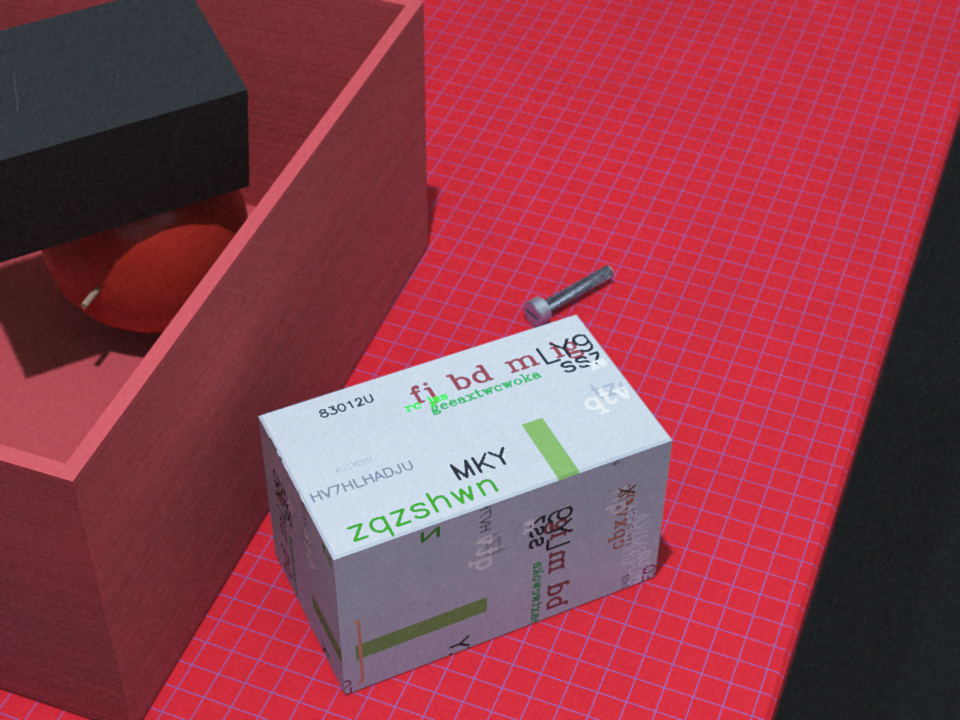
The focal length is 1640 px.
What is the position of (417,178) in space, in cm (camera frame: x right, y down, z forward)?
(-2.5, -7.4, 66.5)

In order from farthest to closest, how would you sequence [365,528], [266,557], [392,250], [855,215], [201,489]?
[855,215] > [392,250] > [266,557] > [201,489] > [365,528]

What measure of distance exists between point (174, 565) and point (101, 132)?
14.7 centimetres

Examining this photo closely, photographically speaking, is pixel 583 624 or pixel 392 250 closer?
pixel 583 624

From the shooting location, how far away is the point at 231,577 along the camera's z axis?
22.57 inches

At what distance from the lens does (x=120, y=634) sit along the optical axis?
19.56 inches

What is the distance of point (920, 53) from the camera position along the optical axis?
815 mm

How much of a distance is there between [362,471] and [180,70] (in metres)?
0.16

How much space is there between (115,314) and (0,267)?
3.54 inches

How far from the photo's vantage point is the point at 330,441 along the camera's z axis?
0.52 metres

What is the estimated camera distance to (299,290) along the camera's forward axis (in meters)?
0.57

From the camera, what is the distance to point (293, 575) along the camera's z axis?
560mm

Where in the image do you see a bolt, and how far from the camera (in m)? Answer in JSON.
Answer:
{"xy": [544, 308], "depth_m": 0.661}

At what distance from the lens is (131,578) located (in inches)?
19.46

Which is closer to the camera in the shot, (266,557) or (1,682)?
(1,682)

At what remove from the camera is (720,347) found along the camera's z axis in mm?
660

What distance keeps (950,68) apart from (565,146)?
0.667 feet

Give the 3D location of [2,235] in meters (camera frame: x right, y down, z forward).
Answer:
(-0.164, -0.043, 0.563)
